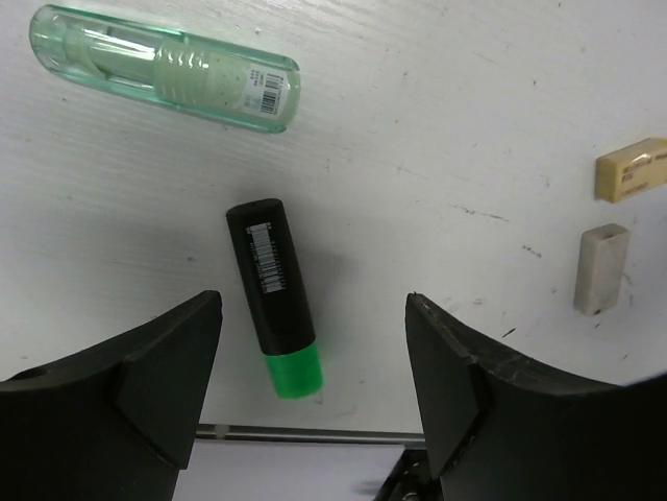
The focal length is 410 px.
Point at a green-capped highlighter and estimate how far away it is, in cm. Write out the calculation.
Location: (273, 297)
Edge pixels: (249, 307), (306, 292)
Span in pixels = √((306 - 249)² + (307 - 292)²) = 59 px
True span ≈ 2.7 cm
Distance = focal length × true span / span in pixels = 410 × 2.7 / 59 = 18.8 cm
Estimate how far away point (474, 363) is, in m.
0.082
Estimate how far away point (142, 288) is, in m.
0.181
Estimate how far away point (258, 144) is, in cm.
16.4
